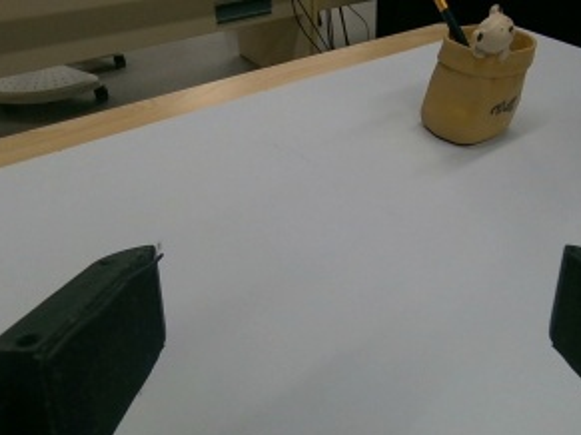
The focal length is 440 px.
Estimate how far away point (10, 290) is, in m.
0.25
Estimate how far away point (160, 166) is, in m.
0.35
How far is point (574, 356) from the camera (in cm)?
8.9
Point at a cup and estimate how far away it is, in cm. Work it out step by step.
Pixel: (472, 100)
Edge pixels: (435, 70), (521, 97)
Apparent size = sqrt((521 - 435)^2 + (97 - 70)^2) = 90 px
True size ≈ 7.4 cm
Depth = focal length * true size / apparent size = 440 * 7.4 / 90 = 36.2 cm
